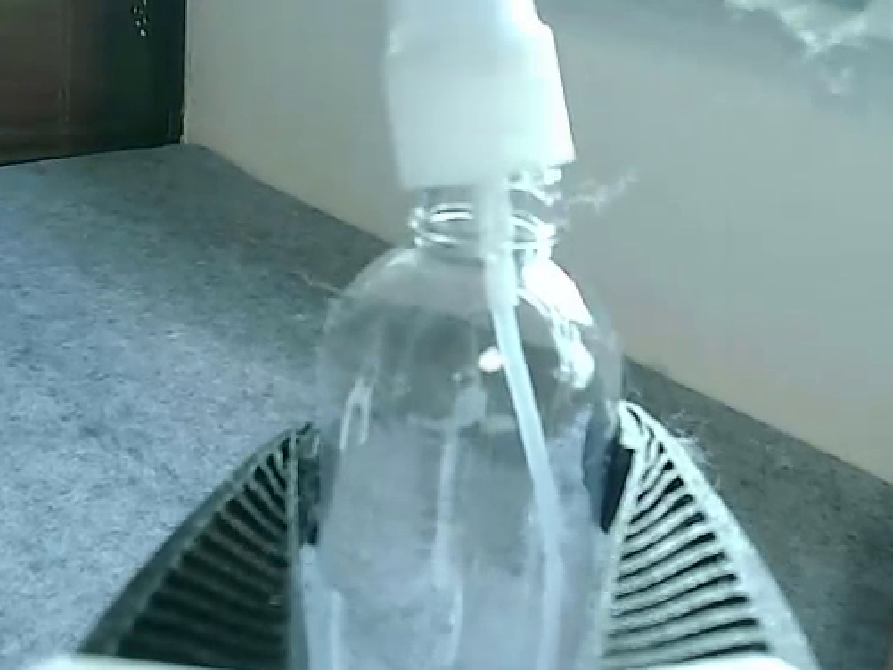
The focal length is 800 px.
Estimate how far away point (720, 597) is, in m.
0.089
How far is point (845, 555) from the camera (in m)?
0.410
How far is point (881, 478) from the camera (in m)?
0.483
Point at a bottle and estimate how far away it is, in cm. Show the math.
Location: (426, 562)
Endpoints: (322, 431), (607, 447)
Size in the image = sqrt((607 - 322)**2 + (447 - 431)**2) = 285 px
Real size ~ 4.2 cm
Depth = focal length * real size / size in the image = 800 * 4.2 / 285 = 11.8 cm
